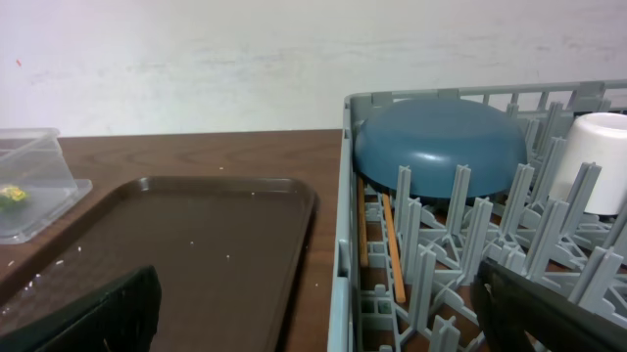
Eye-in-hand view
So is the white cup left of the fingers, or right of them?
right

Along the gripper's pointing direction, how far is the fingertip plane from the white cup in centimeters? Just the number.
21.2

